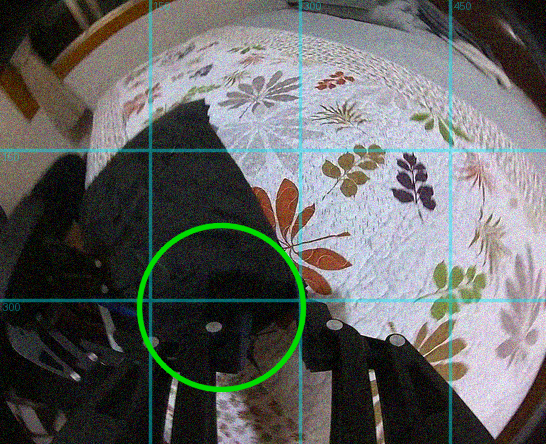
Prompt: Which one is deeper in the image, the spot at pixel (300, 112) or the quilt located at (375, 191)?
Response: The spot at pixel (300, 112).

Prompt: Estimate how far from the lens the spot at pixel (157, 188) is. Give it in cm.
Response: It's roughly 16.3 centimeters from the lens.

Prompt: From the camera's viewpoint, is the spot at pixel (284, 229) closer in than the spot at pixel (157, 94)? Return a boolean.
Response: True

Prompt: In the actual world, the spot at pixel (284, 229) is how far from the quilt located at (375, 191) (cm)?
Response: The distance is about 11.3 centimeters.

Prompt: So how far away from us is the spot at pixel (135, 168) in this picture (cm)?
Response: Approximately 17.6 centimeters.

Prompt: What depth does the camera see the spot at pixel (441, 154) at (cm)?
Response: Approximately 21.4 centimeters.

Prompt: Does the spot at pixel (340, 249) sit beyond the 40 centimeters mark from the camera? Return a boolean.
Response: False

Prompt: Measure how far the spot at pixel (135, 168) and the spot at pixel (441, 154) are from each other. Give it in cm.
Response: Approximately 39.4 centimeters.

